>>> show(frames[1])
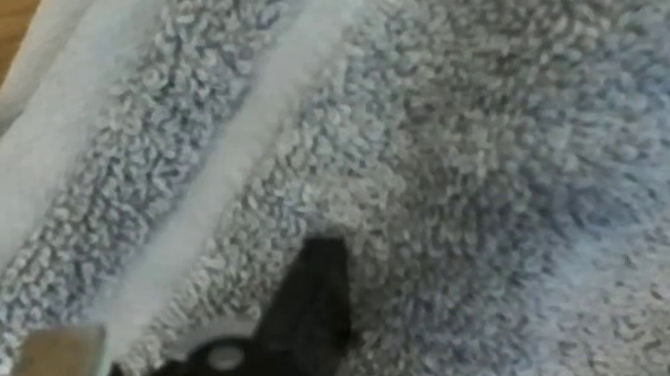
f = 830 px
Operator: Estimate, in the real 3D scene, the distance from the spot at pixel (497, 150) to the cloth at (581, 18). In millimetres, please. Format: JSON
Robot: {"value_mm": 28}
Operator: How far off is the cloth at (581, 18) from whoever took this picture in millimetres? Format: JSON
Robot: {"value_mm": 143}
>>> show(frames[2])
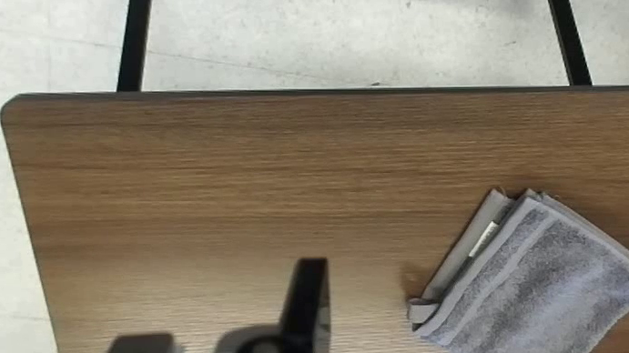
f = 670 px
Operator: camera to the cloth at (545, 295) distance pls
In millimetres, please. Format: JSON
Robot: {"value_mm": 628}
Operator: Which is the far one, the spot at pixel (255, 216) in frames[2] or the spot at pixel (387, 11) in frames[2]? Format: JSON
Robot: {"value": "spot at pixel (387, 11) in frames[2]"}
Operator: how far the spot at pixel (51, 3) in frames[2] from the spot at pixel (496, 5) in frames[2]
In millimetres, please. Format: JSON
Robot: {"value_mm": 772}
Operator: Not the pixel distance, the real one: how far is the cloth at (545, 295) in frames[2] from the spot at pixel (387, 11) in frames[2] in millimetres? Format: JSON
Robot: {"value_mm": 721}
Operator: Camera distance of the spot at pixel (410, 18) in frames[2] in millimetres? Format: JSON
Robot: {"value_mm": 1218}
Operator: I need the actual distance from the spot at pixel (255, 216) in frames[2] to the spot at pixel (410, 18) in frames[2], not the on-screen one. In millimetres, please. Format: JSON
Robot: {"value_mm": 736}
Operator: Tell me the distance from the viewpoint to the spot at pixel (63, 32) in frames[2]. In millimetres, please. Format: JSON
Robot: {"value_mm": 1237}
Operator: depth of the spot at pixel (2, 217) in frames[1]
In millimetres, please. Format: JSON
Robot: {"value_mm": 172}
